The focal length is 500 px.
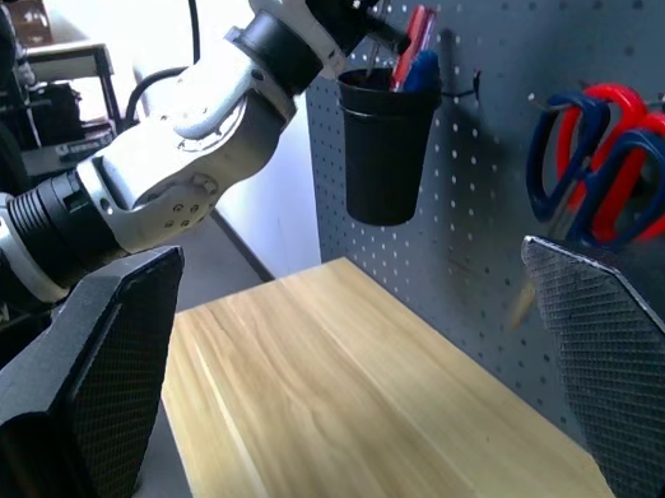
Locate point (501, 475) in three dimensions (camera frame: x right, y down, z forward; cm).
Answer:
(13.1, 17.7, 40.5)

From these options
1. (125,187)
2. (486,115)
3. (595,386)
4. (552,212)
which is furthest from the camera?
(486,115)

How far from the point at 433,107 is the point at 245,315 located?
14.35 inches

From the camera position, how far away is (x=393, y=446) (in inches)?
17.26

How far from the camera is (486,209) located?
44.8 centimetres

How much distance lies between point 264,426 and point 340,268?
10.89 inches

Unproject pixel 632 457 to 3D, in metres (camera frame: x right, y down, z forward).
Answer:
(0.043, 0.030, 0.075)

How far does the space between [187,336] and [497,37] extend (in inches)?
18.02

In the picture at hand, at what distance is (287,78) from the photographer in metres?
0.265

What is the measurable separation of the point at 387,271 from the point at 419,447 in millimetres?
272

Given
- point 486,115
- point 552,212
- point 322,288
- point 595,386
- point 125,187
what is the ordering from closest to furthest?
point 595,386 < point 125,187 < point 552,212 < point 486,115 < point 322,288

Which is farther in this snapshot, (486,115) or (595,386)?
(486,115)

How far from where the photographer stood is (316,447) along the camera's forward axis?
0.443 m

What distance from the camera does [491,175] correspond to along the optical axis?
0.426 meters

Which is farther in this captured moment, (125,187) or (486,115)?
(486,115)

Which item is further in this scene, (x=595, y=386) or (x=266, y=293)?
(x=266, y=293)

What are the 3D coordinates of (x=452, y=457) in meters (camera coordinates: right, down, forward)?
(0.098, 0.171, 0.422)

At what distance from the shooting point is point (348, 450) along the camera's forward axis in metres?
0.438

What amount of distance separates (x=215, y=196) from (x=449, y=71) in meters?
0.253

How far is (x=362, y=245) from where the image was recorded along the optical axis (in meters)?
0.707

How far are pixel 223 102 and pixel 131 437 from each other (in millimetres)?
205

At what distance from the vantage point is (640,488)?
0.074 m

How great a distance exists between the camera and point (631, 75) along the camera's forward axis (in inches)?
11.63
